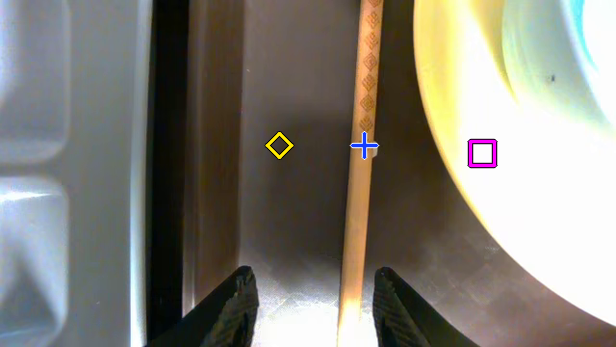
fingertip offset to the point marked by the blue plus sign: Right by 1.9 centimetres, then up by 3.4 centimetres, then forward by 3.0 centimetres
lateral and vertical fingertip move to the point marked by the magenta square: Right by 5.5 centimetres, then up by 3.5 centimetres
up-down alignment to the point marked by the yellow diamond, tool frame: Up by 3.2 centimetres
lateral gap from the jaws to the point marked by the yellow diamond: Left by 1.0 centimetres
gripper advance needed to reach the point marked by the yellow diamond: 3.5 centimetres
